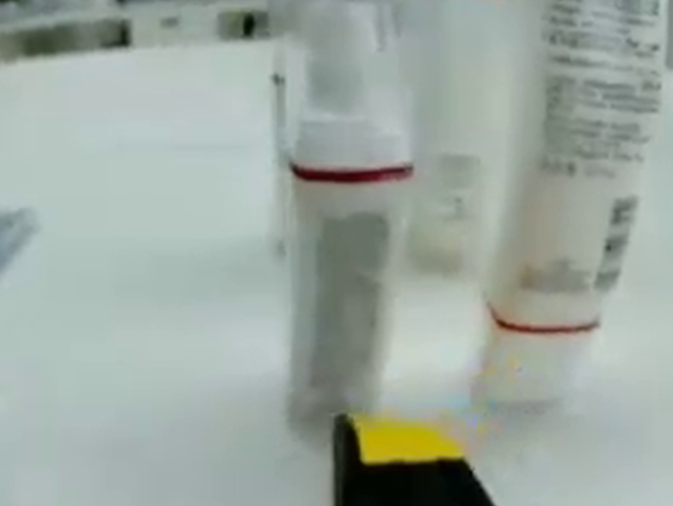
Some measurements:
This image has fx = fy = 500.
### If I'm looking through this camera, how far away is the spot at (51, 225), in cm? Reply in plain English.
Approximately 29.7 centimeters.

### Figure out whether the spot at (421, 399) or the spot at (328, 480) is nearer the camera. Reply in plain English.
The spot at (328, 480) is the nearer one.

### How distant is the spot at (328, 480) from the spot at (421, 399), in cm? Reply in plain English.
Straight line: 5.6 centimeters.

